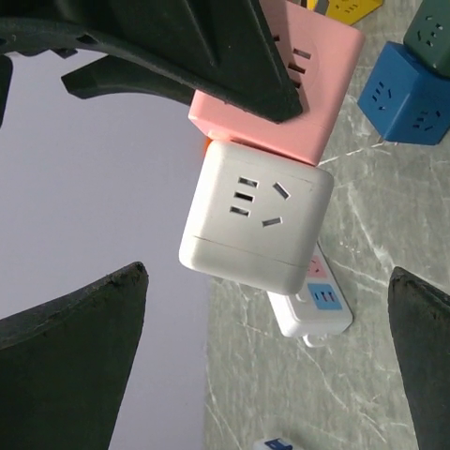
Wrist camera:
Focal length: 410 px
If a cord tied at the lens exactly reached the blue cube plug seen at (x=412, y=102), would it be too short for the white plug seen at (x=261, y=196)?
no
Which would survive longer if the image were gradually cropped from the left: the socket seen at (x=319, y=44) or the blue cube plug seen at (x=412, y=102)?
the blue cube plug
If I put my fingers on the right side of the socket seen at (x=319, y=44), from the camera's view, are they between the socket seen at (x=319, y=44) and the blue cube plug seen at (x=412, y=102)?
yes
Which of the blue cube plug seen at (x=412, y=102) or the white plug seen at (x=261, y=196) would a wiper moving downward from the image's top border reach sooner?
the blue cube plug
